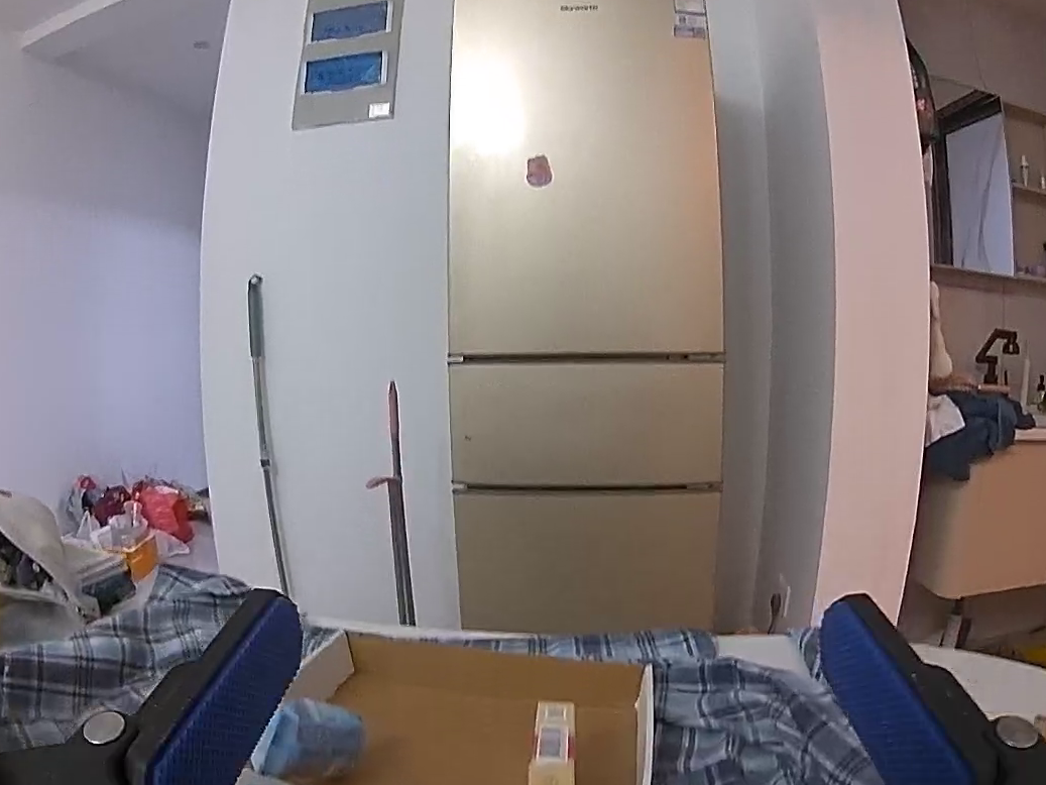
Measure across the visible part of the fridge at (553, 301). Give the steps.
Real span ≈ 51.4 cm
Edges: (449, 301), (721, 301)
Apparent span = 721 - 449 = 272 px
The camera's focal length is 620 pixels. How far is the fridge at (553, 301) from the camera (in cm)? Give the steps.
Distance = focal length · real span / apparent span = 620 · 51.4 / 272 = 117.2 cm
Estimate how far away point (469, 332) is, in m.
1.155
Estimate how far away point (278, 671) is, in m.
0.095
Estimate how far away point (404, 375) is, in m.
1.691
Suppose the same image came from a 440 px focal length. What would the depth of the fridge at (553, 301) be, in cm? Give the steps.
Distance = focal length · real span / apparent span = 440 · 51.4 / 272 = 83.1 cm
